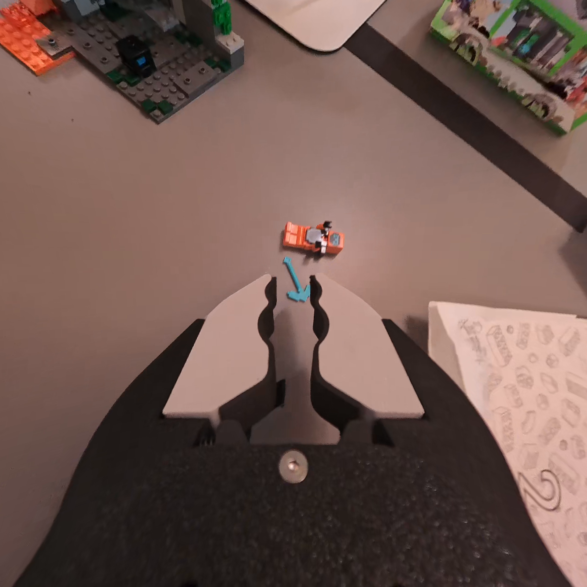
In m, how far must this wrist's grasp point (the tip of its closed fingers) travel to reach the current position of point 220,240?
0.069

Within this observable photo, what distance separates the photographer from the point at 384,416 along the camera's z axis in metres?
0.063

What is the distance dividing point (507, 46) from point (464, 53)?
3.8 cm

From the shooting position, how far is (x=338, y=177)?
0.681ft

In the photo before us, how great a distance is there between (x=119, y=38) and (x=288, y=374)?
0.932 feet

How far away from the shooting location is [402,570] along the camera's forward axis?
38 mm

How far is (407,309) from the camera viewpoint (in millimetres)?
193

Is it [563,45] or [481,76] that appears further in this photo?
[481,76]

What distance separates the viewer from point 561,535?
0.563 feet

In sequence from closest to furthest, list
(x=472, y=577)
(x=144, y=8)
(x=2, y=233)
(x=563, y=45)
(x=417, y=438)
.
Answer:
(x=472, y=577)
(x=417, y=438)
(x=2, y=233)
(x=144, y=8)
(x=563, y=45)

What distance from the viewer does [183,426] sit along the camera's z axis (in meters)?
0.060

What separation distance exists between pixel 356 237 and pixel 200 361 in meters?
0.160

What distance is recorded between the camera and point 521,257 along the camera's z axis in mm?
225

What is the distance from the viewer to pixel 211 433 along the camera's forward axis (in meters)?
0.063

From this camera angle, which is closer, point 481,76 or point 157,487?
point 157,487

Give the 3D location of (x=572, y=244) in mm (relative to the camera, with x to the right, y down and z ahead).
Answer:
(272, -48, 240)

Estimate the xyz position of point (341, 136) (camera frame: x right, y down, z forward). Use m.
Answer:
(0.042, -0.138, 0.217)

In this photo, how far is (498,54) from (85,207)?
399mm

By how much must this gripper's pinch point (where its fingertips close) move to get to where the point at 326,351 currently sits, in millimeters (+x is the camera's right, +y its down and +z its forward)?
(11, 28, -63)

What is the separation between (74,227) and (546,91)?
44.1cm

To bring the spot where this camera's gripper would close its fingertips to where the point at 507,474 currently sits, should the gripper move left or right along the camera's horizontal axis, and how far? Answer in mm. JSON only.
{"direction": "right", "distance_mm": 45}

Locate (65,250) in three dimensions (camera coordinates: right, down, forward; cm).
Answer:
(-14.6, -2.8, 15.7)

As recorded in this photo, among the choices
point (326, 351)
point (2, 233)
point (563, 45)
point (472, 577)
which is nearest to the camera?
point (472, 577)

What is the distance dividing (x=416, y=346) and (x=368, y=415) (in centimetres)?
3.3

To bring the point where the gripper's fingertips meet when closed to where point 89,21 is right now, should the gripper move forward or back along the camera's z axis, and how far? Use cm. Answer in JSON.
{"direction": "forward", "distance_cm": 4.5}

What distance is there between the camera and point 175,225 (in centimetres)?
17.4

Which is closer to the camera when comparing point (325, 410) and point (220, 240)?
point (325, 410)
